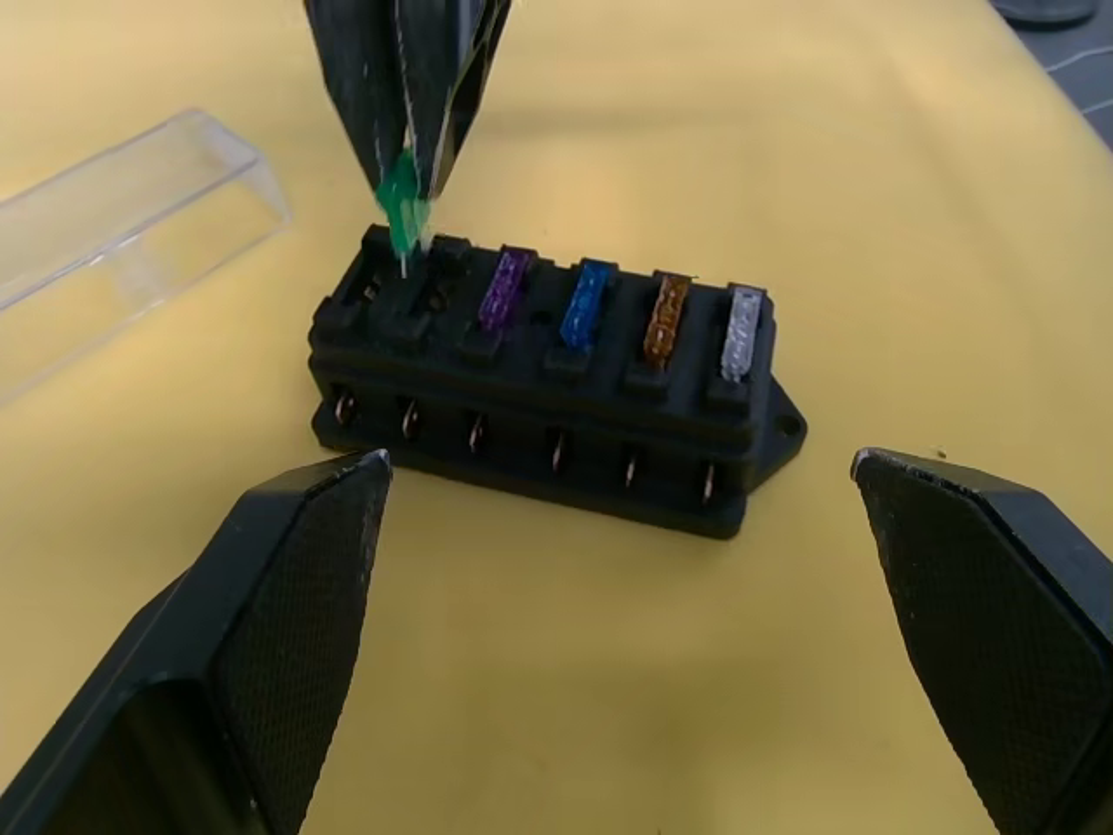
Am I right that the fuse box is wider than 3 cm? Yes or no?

yes

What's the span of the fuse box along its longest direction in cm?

about 11.5 cm

